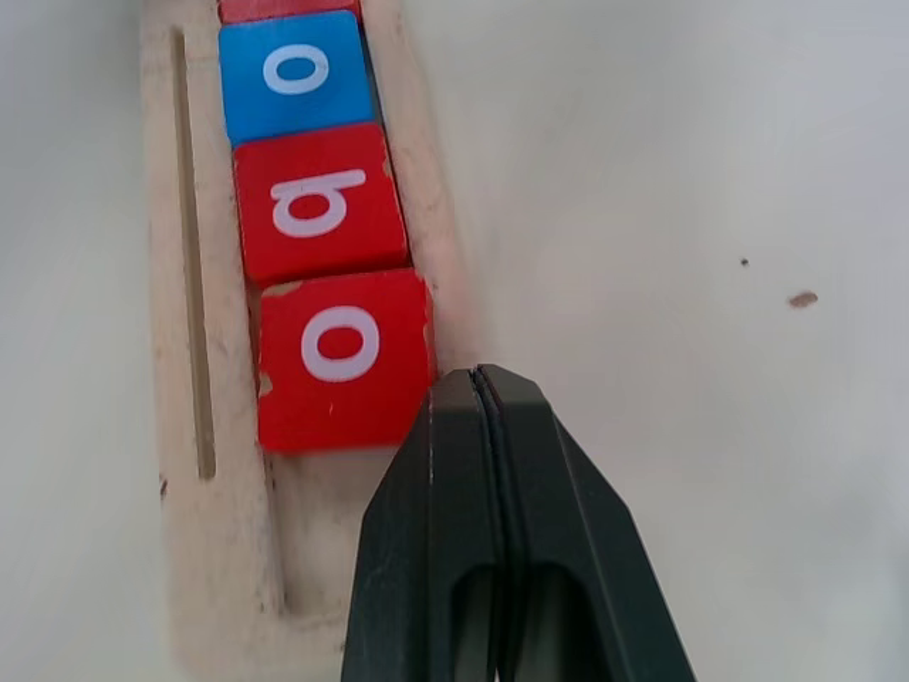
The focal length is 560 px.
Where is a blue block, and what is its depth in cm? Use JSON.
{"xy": [294, 77], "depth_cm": 12.0}
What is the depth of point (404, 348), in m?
0.099
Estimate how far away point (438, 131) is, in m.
0.135
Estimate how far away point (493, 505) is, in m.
0.063
